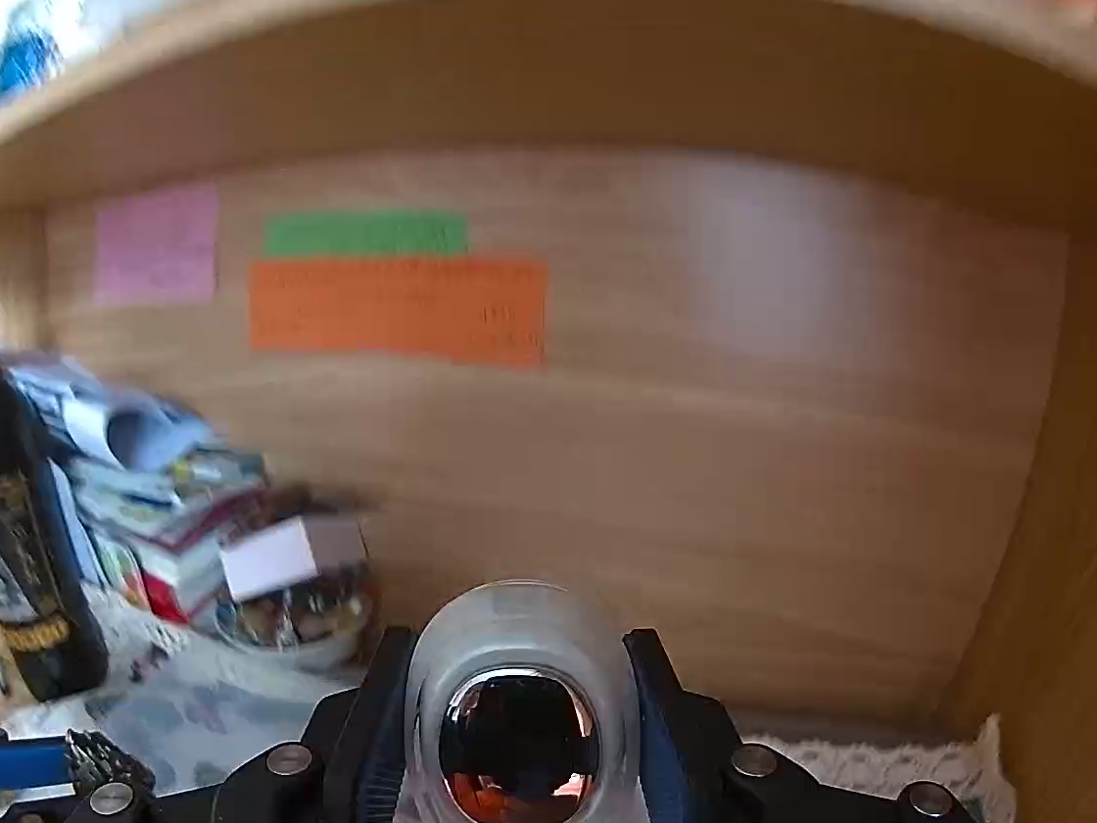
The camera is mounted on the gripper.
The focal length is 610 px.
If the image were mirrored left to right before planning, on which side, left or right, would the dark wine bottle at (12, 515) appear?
right
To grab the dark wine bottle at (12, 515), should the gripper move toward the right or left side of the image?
left
